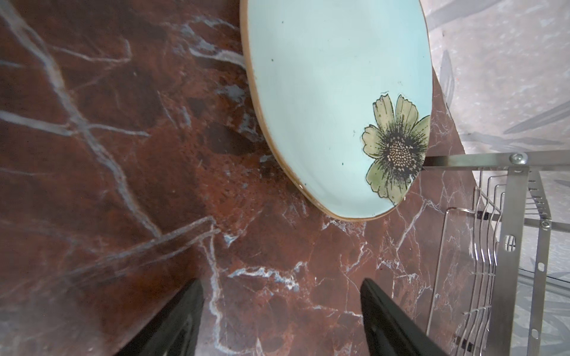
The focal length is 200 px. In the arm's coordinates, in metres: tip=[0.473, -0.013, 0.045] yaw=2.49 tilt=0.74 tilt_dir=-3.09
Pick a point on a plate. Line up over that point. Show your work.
Plate: at (333, 107)
Where the gripper would land: (250, 266)
Gap right in the picture ~ 0.061 m
Gap up in the picture ~ 0.098 m
Picture right, in the arm's axes = (cos(yaw), sin(yaw)) = (cos(2.49), sin(2.49)) = (-0.795, 0.606)
Picture up, in the arm's axes = (-sin(yaw), cos(yaw)) = (-0.606, -0.795)
Move = gap right * picture right + gap up * picture up = 0.061 * (-0.795, 0.606) + 0.098 * (-0.606, -0.795) = (-0.108, -0.041) m
New position = tip + move = (0.473, -0.013) + (-0.108, -0.041) = (0.365, -0.054) m
Length of the move = sqrt((-0.108)**2 + (-0.041)**2) = 0.116 m
Lined up before the move (within 0.02 m)? 0.116 >= 0.02, so no
